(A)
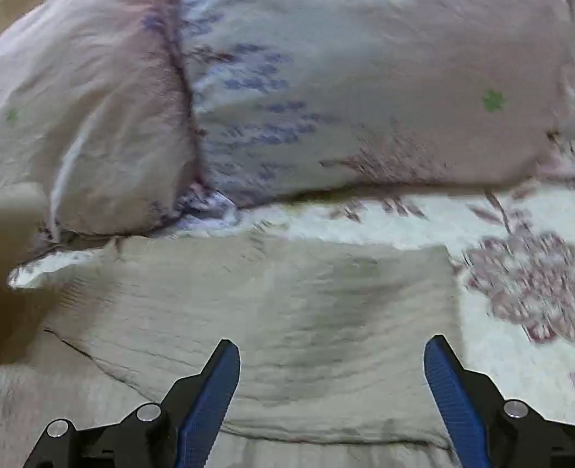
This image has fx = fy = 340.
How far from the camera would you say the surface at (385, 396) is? 17.9 cm.
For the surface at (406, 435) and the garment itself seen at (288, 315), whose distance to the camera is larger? The garment itself seen at (288, 315).
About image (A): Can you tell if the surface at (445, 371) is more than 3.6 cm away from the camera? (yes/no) Yes.
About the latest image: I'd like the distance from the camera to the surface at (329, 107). 29.2 cm.
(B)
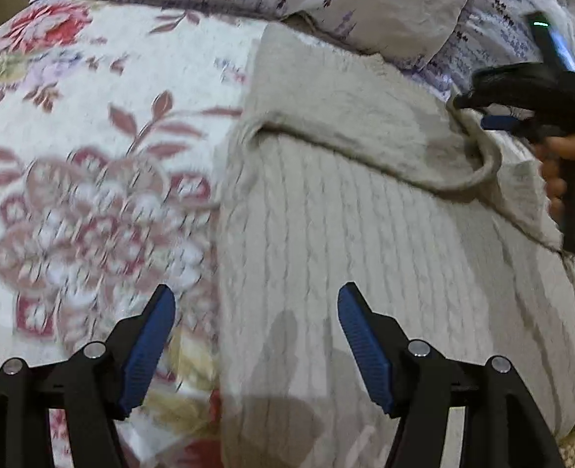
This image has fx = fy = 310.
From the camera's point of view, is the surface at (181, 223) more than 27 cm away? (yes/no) No.
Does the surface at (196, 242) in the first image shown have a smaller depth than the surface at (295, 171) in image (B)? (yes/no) No.
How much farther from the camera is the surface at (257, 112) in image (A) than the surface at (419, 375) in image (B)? 24.1 cm.
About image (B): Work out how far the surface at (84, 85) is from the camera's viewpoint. 17.1 cm.
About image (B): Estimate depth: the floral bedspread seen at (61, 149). 14.3 cm.
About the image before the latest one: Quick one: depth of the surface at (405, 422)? 16.2 cm.
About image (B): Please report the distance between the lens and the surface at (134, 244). 13.9 cm.
